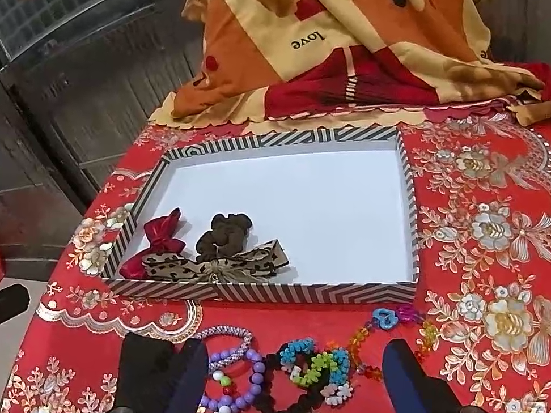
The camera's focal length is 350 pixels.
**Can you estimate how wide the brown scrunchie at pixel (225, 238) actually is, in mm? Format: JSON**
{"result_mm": 52}

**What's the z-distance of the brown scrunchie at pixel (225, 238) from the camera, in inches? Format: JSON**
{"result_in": 14.2}

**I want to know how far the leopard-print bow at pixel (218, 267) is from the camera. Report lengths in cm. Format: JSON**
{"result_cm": 34.4}

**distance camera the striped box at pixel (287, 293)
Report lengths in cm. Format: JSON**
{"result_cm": 30.4}

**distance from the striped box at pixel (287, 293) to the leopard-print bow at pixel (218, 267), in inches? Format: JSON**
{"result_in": 3.2}

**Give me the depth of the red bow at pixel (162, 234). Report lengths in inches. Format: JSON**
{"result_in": 15.4}

